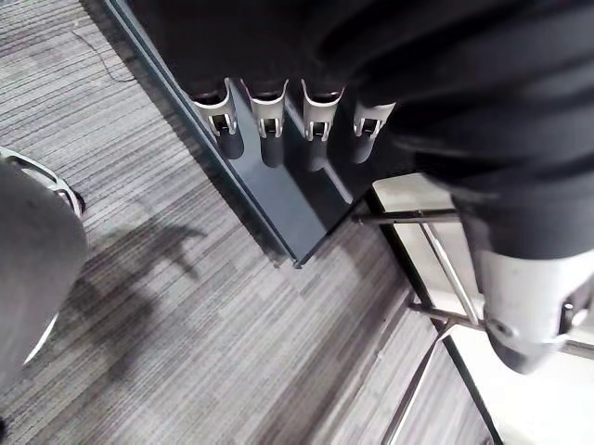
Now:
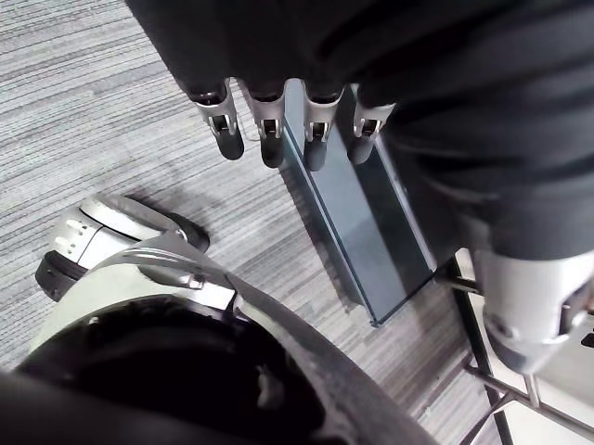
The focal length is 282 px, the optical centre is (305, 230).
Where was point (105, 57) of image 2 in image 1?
out of view
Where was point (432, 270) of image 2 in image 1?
[349, 202]
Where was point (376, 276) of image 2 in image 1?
[289, 213]
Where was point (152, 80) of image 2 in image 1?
out of view
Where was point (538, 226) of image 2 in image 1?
on the gripper
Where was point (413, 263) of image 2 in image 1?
[328, 197]
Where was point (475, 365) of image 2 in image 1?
[418, 302]
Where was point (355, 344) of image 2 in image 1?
[291, 299]
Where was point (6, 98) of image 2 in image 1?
out of view
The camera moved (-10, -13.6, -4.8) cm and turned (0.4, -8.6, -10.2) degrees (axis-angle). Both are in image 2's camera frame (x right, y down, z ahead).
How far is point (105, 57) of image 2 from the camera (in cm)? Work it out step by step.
Match in image 1: out of view, so can't triangulate
Estimated depth ≈ 52.2 cm
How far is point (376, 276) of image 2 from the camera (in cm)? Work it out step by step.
Match in image 1: (289, 213)
Lens distortion: small
With the camera's turn undone = (289, 213) rotated by (-0.4, 8.6, 10.2) degrees = (334, 216)
Disparity in y = 216 − 276 = -60 px
Pixels from centre = 216 − 230 = -14 px
Depth = (focal length × move down − pixels from centre × move ahead) ÷ disparity = (282 × (-13.6) − (-14) × (-4.8)) ÷ (-60) = (-3835.2 − 67.2) ÷ (-60) = -3902.4 ÷ (-60) = 65.0 cm
